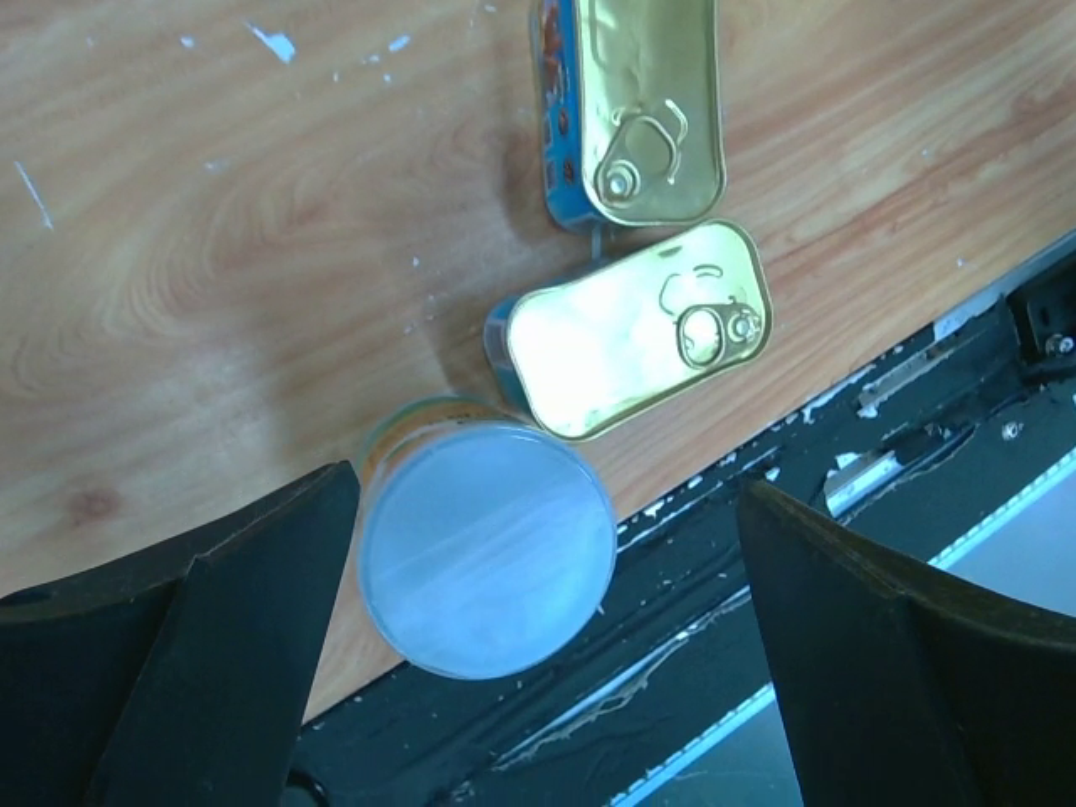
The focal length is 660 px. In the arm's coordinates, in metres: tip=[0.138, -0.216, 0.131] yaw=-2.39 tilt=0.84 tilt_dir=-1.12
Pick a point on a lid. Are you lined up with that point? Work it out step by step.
Lid: at (488, 550)
Spot straight below the gripper: (509, 467)
Gap right in the image ≈ -0.005 m
Gap up in the image ≈ -0.023 m
Image right, in the arm's axes = (cos(yaw), sin(yaw)) = (cos(-2.39), sin(-2.39)) = (-0.731, -0.683)
Image up, in the arm's axes = (-sin(yaw), cos(yaw)) = (0.683, -0.731)
Move = gap right × image right + gap up × image up = -0.005 × (-0.731, -0.683) + (-0.023) × (0.683, -0.731) = (-0.012, 0.020) m
New position = tip + move = (0.138, -0.216) + (-0.012, 0.020) = (0.126, -0.196) m
Length of the move = √((-0.012)² + 0.020²) = 0.023 m
Lined up (within 0.02 m)? 0.023 ≥ 0.02, so no
